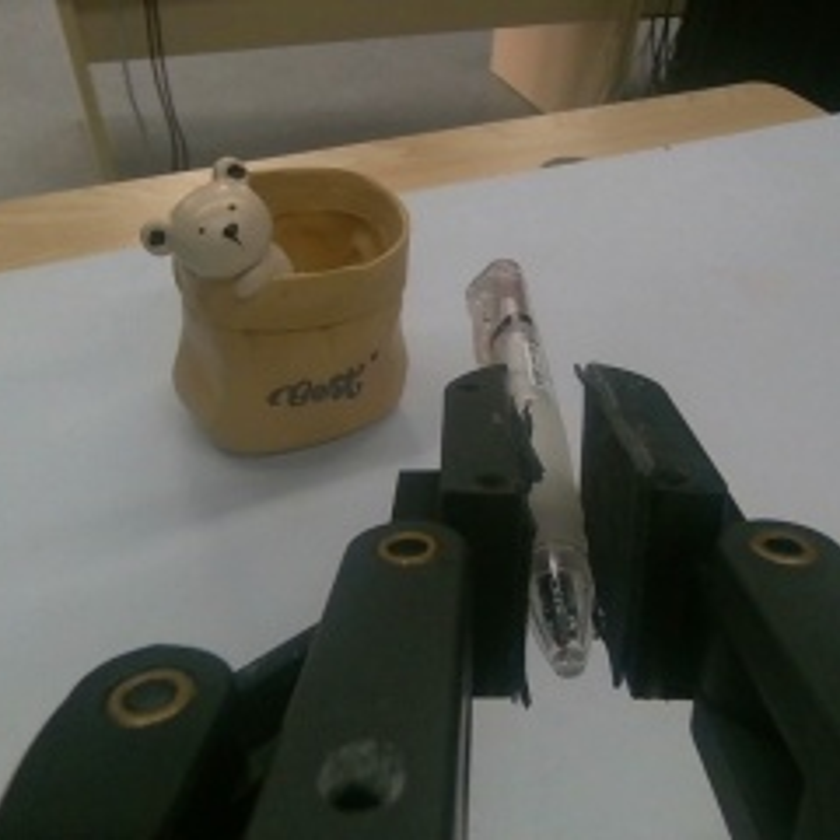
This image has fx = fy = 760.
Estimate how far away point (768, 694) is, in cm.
6.4
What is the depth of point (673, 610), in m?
0.083
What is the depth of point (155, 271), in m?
0.351
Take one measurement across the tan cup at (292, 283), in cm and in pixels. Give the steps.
Real size ≈ 10.0 cm
Edges: (288, 450), (296, 170)
Apparent size = sqrt((296 - 288)^2 + (450 - 170)^2) = 280 px
